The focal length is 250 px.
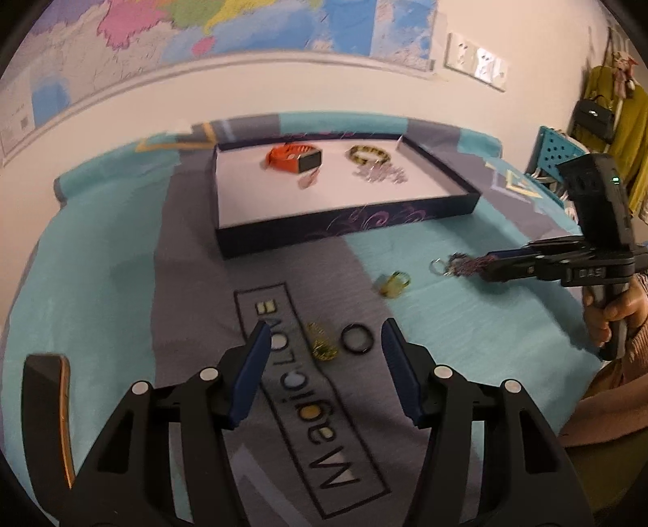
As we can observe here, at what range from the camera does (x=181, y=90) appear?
264 mm

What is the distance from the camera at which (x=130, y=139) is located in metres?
0.275

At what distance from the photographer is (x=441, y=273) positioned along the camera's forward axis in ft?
0.663

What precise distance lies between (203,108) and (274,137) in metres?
0.140

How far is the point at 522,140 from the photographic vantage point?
57.5 centimetres

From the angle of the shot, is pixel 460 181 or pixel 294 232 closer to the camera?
pixel 294 232

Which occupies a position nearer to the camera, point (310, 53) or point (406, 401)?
point (406, 401)

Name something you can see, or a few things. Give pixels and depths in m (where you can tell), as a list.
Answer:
- purple beaded bracelet [460,264]
- yellow-green ring [394,284]
- orange watch [294,159]: 0.271 m
- black ring [357,339]
- gold bangle [367,155]
- gold ring [322,345]

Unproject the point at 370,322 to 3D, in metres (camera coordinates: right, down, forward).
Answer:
(0.030, 0.041, 0.165)

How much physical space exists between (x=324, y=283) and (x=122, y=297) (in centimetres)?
16.6

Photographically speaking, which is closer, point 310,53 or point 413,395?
point 413,395

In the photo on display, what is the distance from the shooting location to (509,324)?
169 millimetres

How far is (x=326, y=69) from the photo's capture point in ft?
1.055

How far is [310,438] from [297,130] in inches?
15.93

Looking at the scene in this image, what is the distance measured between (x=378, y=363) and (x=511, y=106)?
792mm

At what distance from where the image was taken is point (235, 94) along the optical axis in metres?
0.305

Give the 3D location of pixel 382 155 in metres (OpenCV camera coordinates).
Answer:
(0.086, -0.163, 0.348)

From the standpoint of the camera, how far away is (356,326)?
6.38 inches
